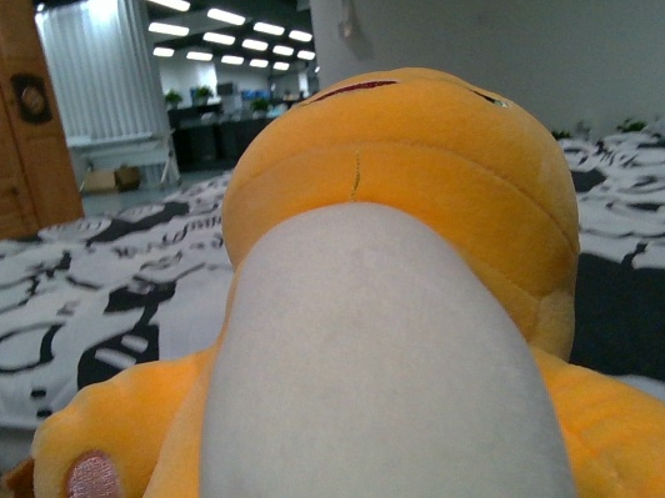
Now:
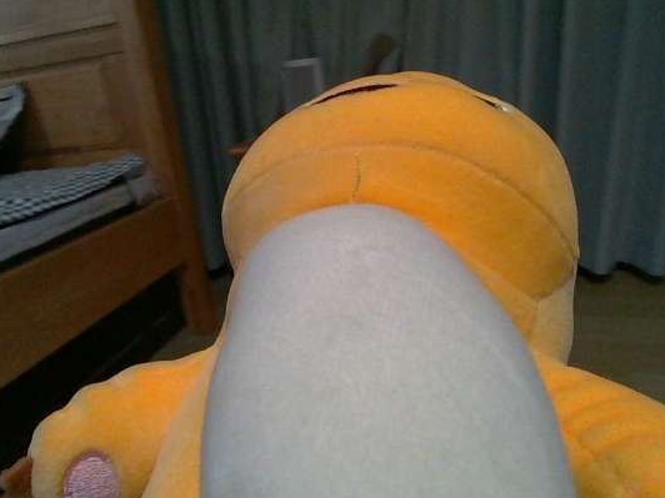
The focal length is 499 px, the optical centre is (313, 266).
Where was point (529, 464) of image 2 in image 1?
on the gripper
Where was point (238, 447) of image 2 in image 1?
on the gripper
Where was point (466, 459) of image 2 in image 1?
on the gripper
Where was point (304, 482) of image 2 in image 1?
on the gripper
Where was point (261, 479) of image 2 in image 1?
on the gripper
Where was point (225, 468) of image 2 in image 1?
on the gripper
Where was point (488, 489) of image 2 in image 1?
on the gripper
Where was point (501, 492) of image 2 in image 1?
on the gripper
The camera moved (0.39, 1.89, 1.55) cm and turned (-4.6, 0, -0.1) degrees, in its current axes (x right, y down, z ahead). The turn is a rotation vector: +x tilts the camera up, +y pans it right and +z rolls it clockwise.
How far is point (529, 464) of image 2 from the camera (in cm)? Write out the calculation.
In image 1: it moves with the camera, so can't triangulate
Depth ≈ 7.2 cm
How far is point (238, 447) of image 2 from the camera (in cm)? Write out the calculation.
In image 1: it moves with the camera, so can't triangulate
Depth ≈ 7.9 cm
